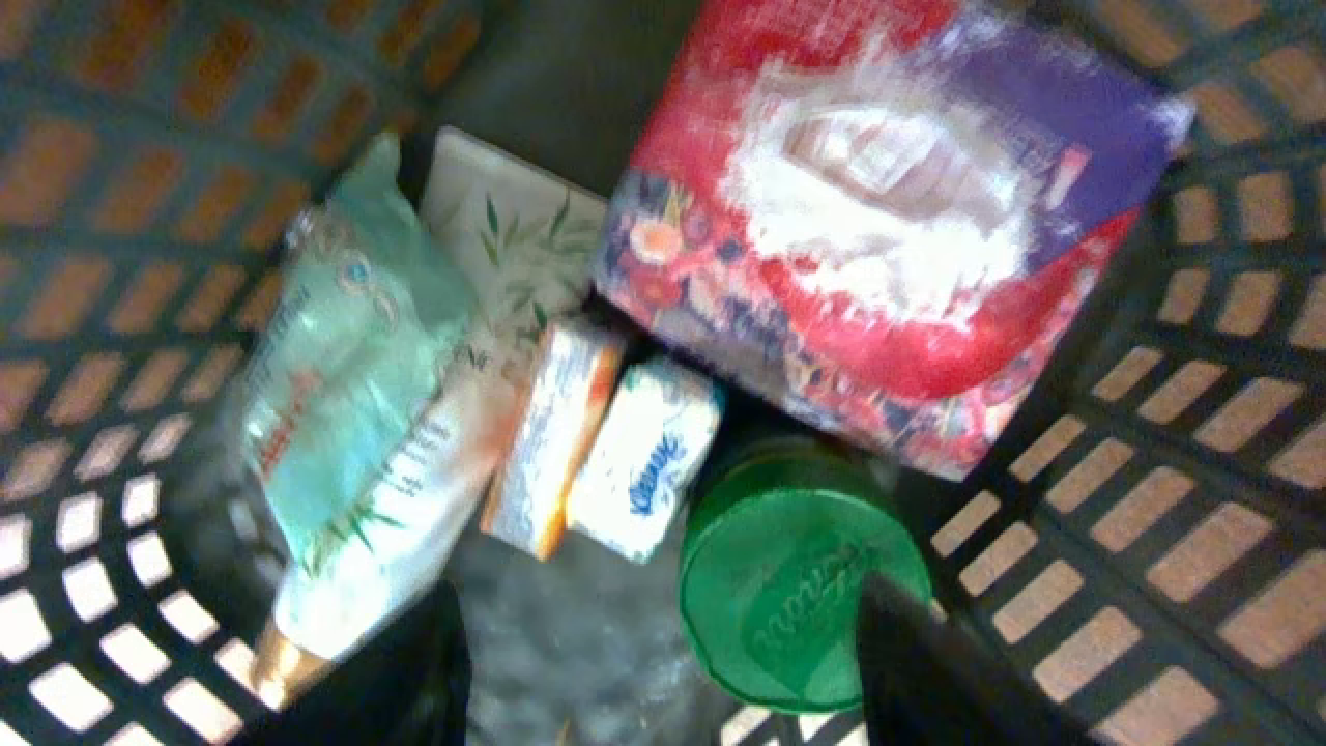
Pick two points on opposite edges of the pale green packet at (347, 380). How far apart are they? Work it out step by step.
Real size ≈ 12.0 cm
Edges: (293, 556), (403, 200)
Size in pixels = √((403 - 293)² + (556 - 200)²) = 373 px
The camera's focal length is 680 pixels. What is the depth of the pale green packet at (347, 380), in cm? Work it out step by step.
Distance from the camera = focal length × real size / size in pixels = 680 × 12.0 / 373 = 21.9 cm
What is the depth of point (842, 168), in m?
0.173
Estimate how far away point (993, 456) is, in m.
0.233
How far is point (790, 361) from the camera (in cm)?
19.2
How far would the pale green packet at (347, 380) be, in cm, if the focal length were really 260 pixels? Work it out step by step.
Distance from the camera = focal length × real size / size in pixels = 260 × 12.0 / 373 = 8.4 cm
